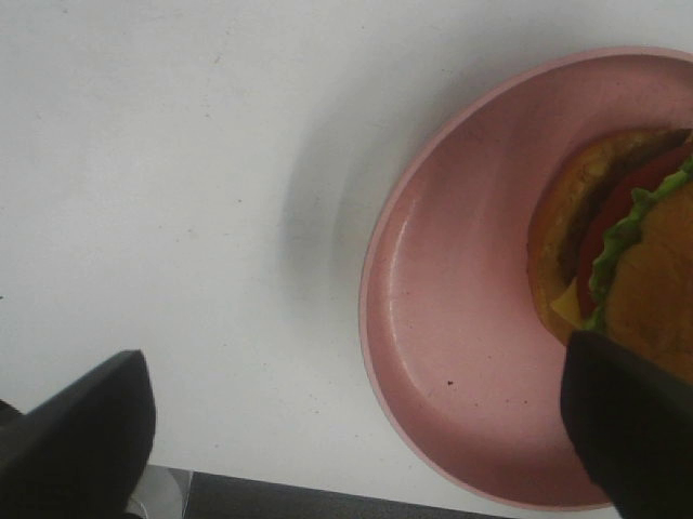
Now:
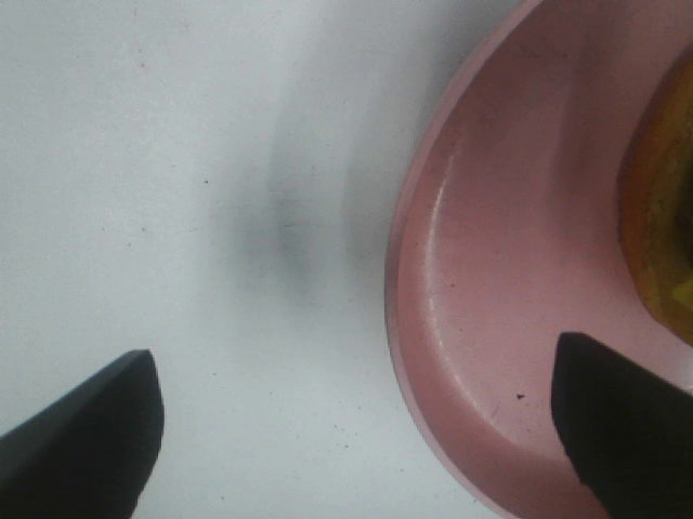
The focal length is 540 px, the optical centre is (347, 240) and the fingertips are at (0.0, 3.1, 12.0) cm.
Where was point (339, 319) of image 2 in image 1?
[323, 311]
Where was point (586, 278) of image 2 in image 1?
[502, 297]
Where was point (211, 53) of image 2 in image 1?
[256, 113]
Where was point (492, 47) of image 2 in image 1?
[446, 132]
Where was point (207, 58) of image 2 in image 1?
[252, 116]
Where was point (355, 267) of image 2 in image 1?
[339, 274]
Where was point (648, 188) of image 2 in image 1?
[543, 234]
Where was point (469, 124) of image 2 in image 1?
[428, 180]
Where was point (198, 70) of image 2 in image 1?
[245, 123]
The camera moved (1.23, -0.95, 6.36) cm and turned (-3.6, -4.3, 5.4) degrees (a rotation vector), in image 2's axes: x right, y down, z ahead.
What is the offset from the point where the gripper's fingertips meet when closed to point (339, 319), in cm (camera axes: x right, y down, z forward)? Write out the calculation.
Match in image 1: (323, 311)
Lens distortion: small
Without the rotation = (323, 311) rotated by (3.6, 4.3, -5.4) degrees = (369, 277)
Parallax in y = 277 - 319 = -42 px
Pixels from centre = 277 - 240 = 37 px
Depth = (focal length * move down - pixels from centre * move ahead) / parallax = (540 * (-0.95) - 37 * 6.36) / (-42) = (-513 - 235.32) / (-42) = -748.32 / (-42) = 17.8 cm
Right of the camera = (x - centre x) * depth / focal length = (339 - 347) * 17.8 / 540 = -0.3 cm
Down from the camera = (y - centre y) * depth / focal length = (319 - 240) * 17.8 / 540 = 2.6 cm
From the fingertips = (right, down, depth) - fingertips = (-0.3, 2.6, 17.8) - (0.0, 3.1, 12.0) = (-0.3, -0.5, 5.8) cm
Between the fingers? no
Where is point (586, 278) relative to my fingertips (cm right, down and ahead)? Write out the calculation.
Match in image 1: (502, 297)
Lens distortion: small, but the shift is too small to rely on once the turn is undone
Depth by eye ~ 18.2 cm
Right of the camera = (x - centre x) * depth / focal length = (586 - 347) * 18.2 / 540 = 8.1 cm
Down from the camera = (y - centre y) * depth / focal length = (278 - 240) * 18.2 / 540 = 1.3 cm
From the fingertips = (right, down, depth) - fingertips = (8.1, 1.3, 18.2) - (0.0, 3.1, 12.0) = (8.1, -1.8, 6.2) cm
Between the fingers? no
